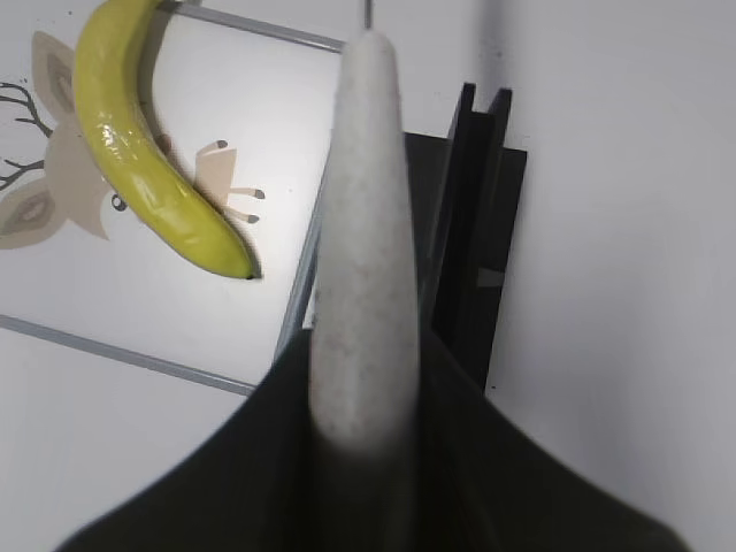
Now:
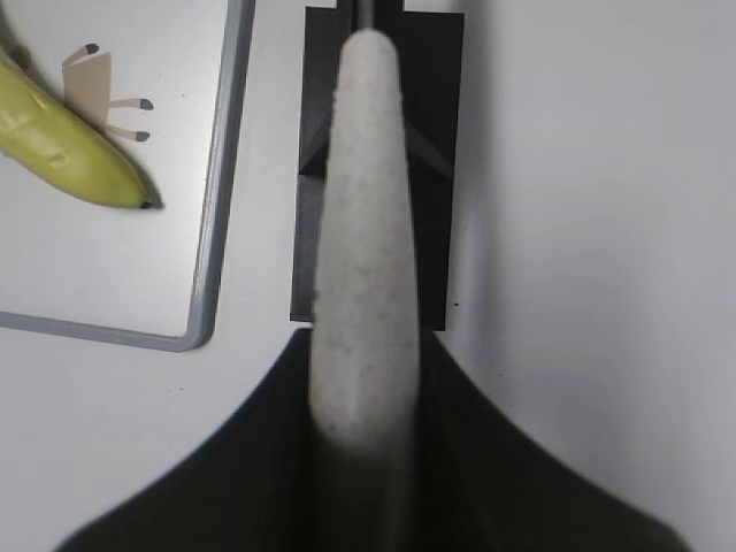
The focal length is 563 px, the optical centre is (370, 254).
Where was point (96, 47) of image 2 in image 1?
[225, 143]
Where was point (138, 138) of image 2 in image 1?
[249, 220]
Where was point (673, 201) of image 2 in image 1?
[688, 326]
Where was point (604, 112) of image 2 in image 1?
[637, 244]
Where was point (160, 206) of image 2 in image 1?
[260, 278]
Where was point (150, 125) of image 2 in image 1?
[260, 211]
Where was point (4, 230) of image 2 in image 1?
[130, 281]
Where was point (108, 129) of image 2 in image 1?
[226, 210]
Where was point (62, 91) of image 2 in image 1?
[193, 175]
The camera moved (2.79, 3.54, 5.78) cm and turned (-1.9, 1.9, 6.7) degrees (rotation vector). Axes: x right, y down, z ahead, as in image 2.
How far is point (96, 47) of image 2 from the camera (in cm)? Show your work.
Same point in image 1: (225, 143)
Lens distortion: small
Corrected for the turn = (225, 143) rotated by (1.9, -1.9, -6.7) degrees = (191, 141)
Disparity in x = 191 - 96 = 95 px
Pixels from centre = 191 - 370 = -179 px
Depth = (focal length × move right - pixels from centre × move ahead) / disparity = (563 × 2.79 - (-179) × 5.78) / 95 = (1570.77 - (-1034.62)) / 95 = 2605.39 / 95 = 27.4 cm
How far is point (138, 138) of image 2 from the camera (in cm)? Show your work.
Same point in image 1: (249, 220)
Lens distortion: small
Corrected for the turn = (249, 220) rotated by (1.9, -1.9, -6.7) degrees = (225, 217)
Disparity in x = 225 - 138 = 87 px
Pixels from centre = 225 - 370 = -145 px
Depth = (focal length × move right - pixels from centre × move ahead) / disparity = (563 × 2.79 - (-145) × 5.78) / 87 = (1570.77 - (-838.1)) / 87 = 2408.87 / 87 = 27.7 cm
